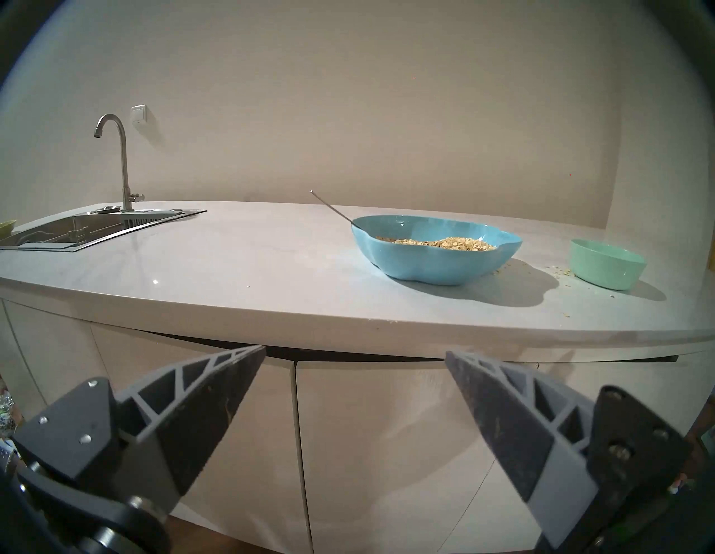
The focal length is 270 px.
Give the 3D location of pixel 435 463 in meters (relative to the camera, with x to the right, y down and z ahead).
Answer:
(0.090, 0.213, 0.288)

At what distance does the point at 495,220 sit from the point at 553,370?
0.784 meters

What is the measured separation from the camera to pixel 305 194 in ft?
3.868

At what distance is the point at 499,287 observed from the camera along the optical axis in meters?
0.323

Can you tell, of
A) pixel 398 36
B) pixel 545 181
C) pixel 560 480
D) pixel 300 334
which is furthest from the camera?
pixel 545 181

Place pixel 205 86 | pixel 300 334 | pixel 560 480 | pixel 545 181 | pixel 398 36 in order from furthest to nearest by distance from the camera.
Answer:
1. pixel 545 181
2. pixel 205 86
3. pixel 398 36
4. pixel 300 334
5. pixel 560 480

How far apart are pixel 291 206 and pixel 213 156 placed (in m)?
0.475

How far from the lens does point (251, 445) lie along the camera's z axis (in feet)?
0.949

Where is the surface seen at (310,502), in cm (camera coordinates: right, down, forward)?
(-6.1, 30.1, 32.5)

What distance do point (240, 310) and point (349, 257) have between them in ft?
0.662

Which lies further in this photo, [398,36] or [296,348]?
[398,36]

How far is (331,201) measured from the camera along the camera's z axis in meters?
1.187

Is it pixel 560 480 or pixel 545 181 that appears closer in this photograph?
pixel 560 480

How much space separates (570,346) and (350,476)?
0.921ft

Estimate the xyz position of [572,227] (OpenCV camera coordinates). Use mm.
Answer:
(794, -185, 899)

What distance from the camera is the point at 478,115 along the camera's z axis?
1041 mm

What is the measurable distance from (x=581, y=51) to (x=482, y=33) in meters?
0.515

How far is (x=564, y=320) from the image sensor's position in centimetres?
25.0

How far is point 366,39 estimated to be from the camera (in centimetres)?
94.0

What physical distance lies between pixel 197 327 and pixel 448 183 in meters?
1.149

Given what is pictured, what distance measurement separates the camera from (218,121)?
3.505 ft

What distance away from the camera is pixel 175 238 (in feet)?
1.680
